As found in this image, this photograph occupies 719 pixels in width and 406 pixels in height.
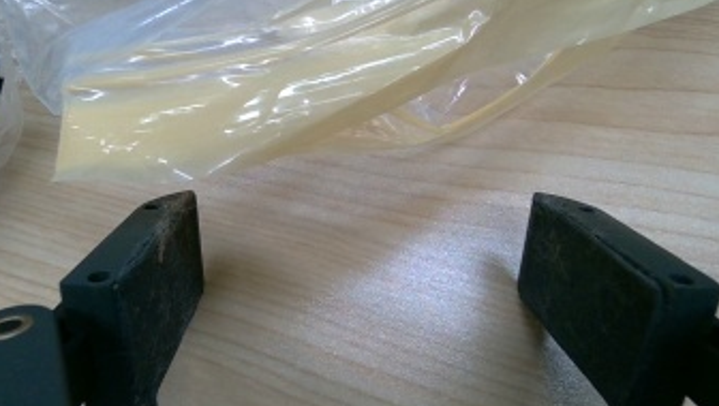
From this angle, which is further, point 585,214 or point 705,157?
point 705,157

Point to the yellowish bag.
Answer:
[317, 69]

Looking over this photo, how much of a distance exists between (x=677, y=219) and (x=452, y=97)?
6.3 cm

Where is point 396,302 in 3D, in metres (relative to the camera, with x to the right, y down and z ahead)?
(0.008, 0.022, 0.103)

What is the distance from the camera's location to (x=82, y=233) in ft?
0.342

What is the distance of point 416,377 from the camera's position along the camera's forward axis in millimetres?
95

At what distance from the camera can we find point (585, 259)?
76 mm

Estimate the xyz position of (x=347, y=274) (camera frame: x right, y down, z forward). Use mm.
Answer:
(-3, 16, 105)

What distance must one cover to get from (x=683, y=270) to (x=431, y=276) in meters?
0.049

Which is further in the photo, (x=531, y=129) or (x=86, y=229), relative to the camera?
(x=531, y=129)

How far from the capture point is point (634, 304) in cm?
6.7

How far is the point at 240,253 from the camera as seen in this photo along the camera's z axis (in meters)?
0.105

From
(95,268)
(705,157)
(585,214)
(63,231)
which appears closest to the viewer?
(95,268)

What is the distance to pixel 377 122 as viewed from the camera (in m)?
0.125

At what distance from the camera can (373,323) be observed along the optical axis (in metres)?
0.100

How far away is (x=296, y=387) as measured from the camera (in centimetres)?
9.2

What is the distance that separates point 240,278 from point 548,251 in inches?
2.47

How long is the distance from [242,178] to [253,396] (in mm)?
50
